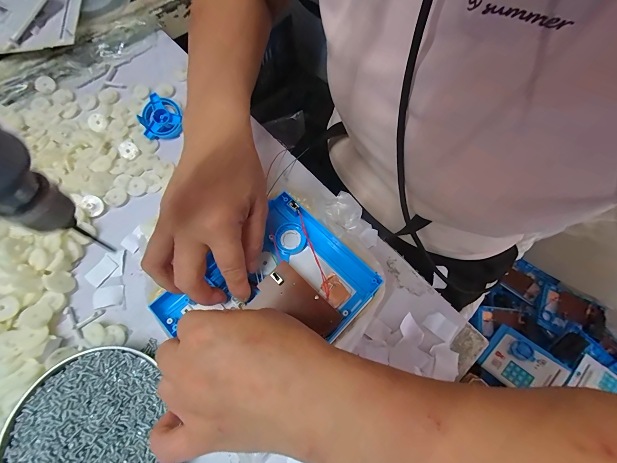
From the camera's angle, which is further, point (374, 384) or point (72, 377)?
point (72, 377)

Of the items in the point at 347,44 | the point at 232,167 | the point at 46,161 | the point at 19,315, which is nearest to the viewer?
the point at 232,167

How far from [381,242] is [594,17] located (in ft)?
0.717

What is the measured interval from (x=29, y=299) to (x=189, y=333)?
21.7 centimetres

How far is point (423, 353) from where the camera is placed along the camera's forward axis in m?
0.269

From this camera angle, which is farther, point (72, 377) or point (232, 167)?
point (72, 377)

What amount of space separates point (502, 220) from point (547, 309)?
2.624 ft

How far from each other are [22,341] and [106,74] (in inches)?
13.75

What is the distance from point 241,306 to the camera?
258 mm

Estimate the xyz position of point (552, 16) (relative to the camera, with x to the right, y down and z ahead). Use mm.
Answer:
(128, -113, 147)

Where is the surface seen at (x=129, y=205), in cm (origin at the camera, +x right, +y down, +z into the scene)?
(-20.4, -3.0, 32.1)

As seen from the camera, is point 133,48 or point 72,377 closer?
point 72,377

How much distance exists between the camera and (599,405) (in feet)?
0.510

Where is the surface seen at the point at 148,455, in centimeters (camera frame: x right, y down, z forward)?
(-12.8, 17.9, 22.4)

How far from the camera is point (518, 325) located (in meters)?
0.766

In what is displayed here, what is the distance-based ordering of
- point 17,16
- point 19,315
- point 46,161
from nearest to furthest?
point 19,315
point 46,161
point 17,16

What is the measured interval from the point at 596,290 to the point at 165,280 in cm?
94.6

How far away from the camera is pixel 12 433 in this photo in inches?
8.76

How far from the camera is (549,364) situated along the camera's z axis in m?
0.683

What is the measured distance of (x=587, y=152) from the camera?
14.3 cm

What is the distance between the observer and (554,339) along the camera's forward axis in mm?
736

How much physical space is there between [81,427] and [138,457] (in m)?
0.050

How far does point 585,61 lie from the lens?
0.463 feet
